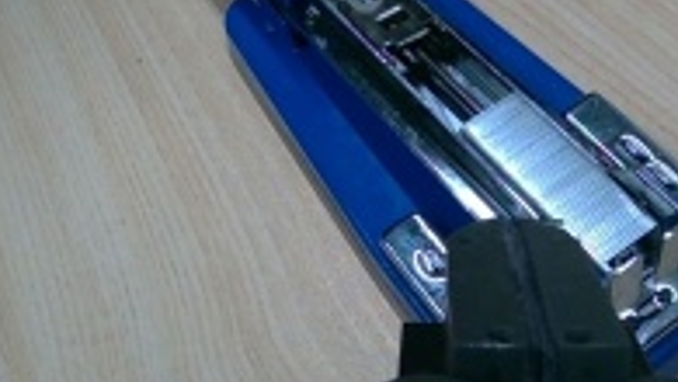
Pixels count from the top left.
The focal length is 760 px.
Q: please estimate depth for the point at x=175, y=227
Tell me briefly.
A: Maybe 17.6 centimeters.
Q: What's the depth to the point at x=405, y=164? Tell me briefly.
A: The camera is 14.9 centimeters from the point at x=405, y=164.
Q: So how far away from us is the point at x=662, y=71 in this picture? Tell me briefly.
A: 16.5 centimeters or so.
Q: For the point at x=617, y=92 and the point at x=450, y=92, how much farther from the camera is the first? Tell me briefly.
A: I'd say 2.7 centimeters.
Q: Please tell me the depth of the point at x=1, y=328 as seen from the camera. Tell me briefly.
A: Depth: 17.3 centimeters.
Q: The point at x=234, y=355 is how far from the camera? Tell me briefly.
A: Roughly 15.4 centimeters from the viewpoint.
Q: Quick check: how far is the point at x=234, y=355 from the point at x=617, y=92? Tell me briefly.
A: They're about 10.0 centimeters apart.
